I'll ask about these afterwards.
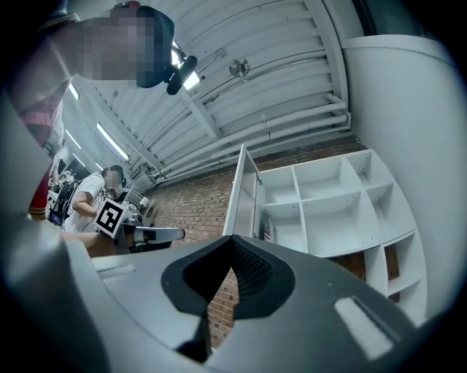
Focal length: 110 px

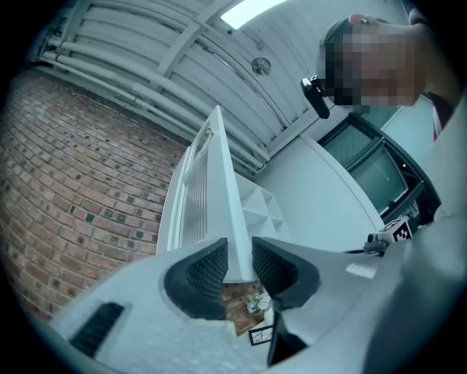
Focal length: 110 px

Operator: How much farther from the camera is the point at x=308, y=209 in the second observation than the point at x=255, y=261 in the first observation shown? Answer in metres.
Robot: 1.06 m
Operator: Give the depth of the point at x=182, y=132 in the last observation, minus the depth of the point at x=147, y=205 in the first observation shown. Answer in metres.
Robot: -0.98 m
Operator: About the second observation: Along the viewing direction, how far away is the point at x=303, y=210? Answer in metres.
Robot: 1.16 m
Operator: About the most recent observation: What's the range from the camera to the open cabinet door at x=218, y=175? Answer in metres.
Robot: 0.16 m
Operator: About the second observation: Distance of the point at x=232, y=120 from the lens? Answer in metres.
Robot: 1.45 m
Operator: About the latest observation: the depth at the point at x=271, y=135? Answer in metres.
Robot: 1.73 m
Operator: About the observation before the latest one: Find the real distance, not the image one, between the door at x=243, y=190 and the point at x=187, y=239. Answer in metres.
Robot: 1.10 m
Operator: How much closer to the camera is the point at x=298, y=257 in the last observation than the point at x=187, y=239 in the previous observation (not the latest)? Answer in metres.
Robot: 1.15 m
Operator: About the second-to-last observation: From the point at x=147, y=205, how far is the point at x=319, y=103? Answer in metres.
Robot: 3.64 m
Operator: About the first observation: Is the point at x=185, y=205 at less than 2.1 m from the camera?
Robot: yes
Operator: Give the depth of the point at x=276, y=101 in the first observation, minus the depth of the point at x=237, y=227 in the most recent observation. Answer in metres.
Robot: 1.09 m
